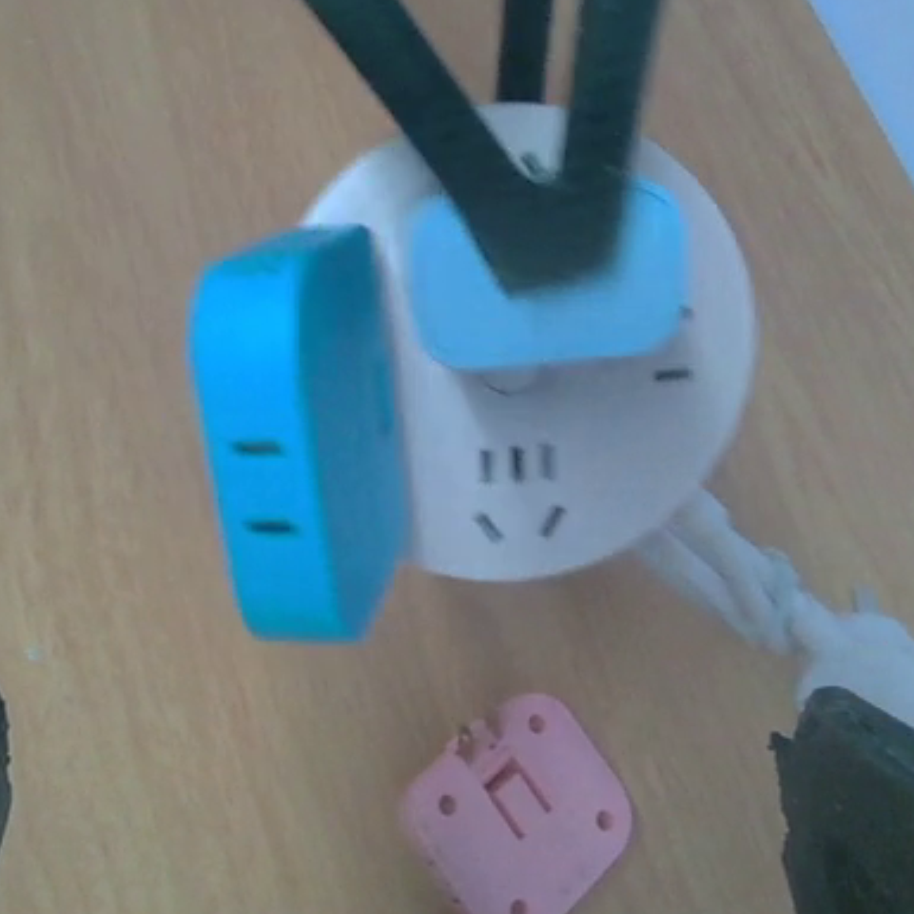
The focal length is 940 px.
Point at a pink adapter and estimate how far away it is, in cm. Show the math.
Position in the image: (518, 817)
Opposite edges: (458, 732), (579, 900)
Apparent size = sqrt((579 - 458)^2 + (900 - 732)^2) = 207 px
True size ≈ 6.0 cm
Depth = focal length * true size / apparent size = 940 * 6.0 / 207 = 27.2 cm
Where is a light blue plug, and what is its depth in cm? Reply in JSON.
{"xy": [286, 335], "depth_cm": 12.5}
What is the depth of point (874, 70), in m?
0.540
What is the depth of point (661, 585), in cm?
35.3
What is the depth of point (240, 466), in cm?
12.9
